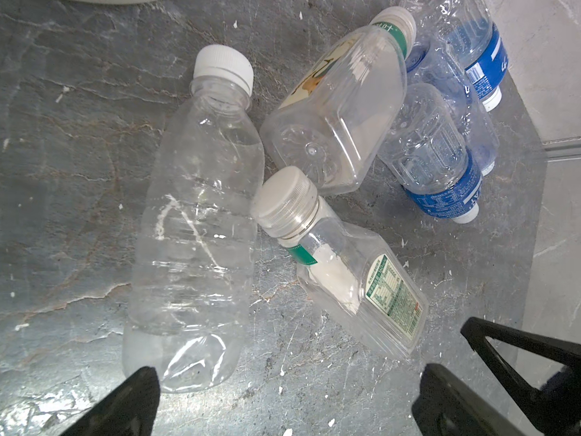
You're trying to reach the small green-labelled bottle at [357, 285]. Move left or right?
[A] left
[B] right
[B] right
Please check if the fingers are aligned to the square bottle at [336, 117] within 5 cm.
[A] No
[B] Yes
[A] No
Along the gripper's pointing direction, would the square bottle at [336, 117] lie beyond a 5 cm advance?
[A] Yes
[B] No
[A] Yes
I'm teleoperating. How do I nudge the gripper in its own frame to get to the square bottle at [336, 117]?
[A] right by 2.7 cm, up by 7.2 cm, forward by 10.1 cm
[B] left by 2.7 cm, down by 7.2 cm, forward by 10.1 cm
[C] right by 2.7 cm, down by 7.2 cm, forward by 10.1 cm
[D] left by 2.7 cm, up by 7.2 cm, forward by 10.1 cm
[A] right by 2.7 cm, up by 7.2 cm, forward by 10.1 cm
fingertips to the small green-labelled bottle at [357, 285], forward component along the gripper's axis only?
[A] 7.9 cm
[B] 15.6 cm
[A] 7.9 cm
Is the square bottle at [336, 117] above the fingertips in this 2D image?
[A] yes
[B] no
[A] yes
